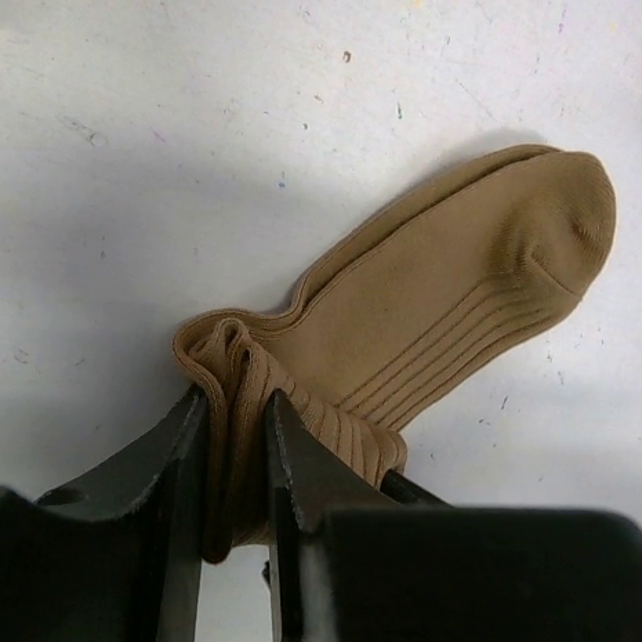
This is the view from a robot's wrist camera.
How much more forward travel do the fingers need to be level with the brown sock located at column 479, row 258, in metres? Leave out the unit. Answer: 0.064
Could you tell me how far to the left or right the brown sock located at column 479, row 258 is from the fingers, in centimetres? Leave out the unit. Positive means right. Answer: +8.3
